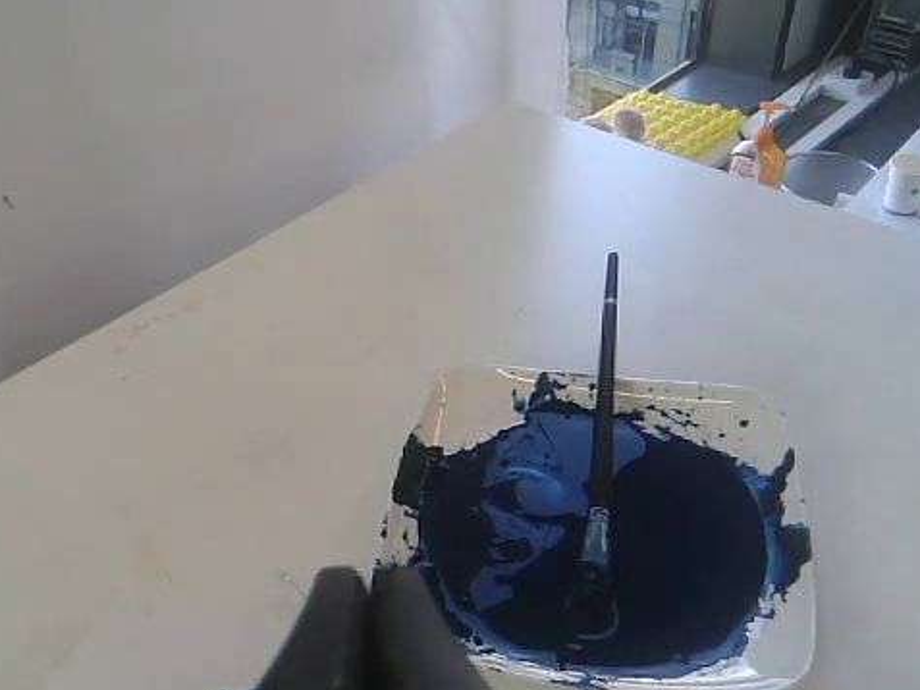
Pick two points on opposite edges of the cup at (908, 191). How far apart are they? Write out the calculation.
Actual size ≈ 10.9 cm
Opposite edges: (904, 216), (915, 153)
Apparent size = √((915 − 904)² + (216 − 153)²) = 64 px
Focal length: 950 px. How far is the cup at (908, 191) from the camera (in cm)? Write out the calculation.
Distance from the camera = focal length × actual size ÷ apparent size = 950 × 10.9 ÷ 64 = 161.8 cm
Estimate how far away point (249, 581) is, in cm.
57.1
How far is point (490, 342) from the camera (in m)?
0.722
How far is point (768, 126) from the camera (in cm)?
205.8
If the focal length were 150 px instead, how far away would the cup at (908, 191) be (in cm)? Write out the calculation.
Distance from the camera = focal length × actual size ÷ apparent size = 150 × 10.9 ÷ 64 = 25.5 cm
